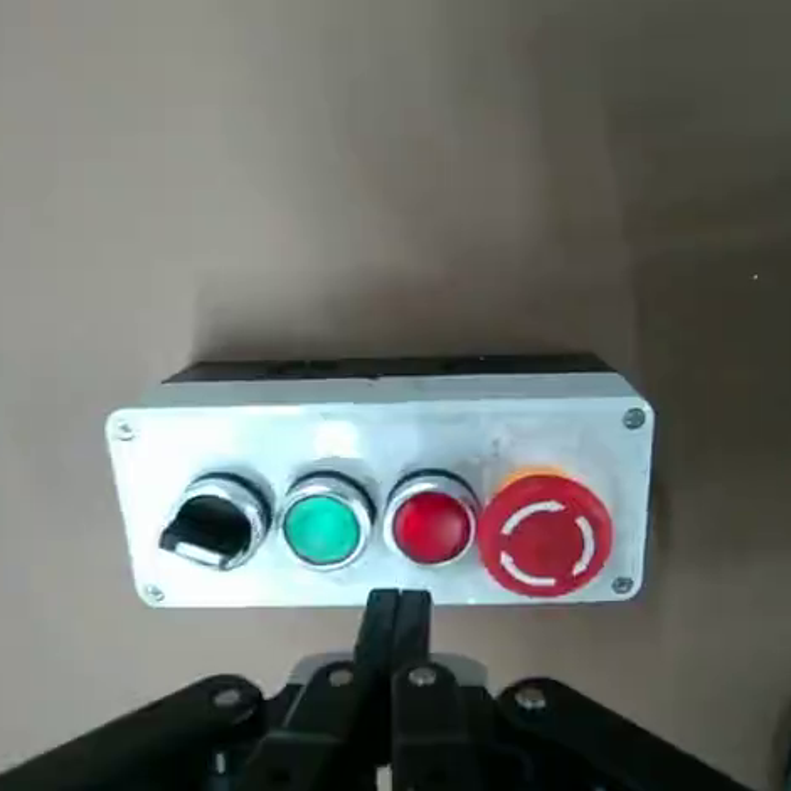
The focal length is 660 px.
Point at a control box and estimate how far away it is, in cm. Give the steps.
Location: (369, 488)
Edge pixels: (116, 489), (649, 477)
Size in the image = √((649 − 116)² + (489 − 477)²) = 533 px
True size ≈ 16.9 cm
Distance from the camera = focal length × true size ÷ size in the image = 660 × 16.9 ÷ 533 = 20.9 cm
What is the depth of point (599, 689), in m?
0.306
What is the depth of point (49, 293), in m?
0.255
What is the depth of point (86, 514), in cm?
28.3
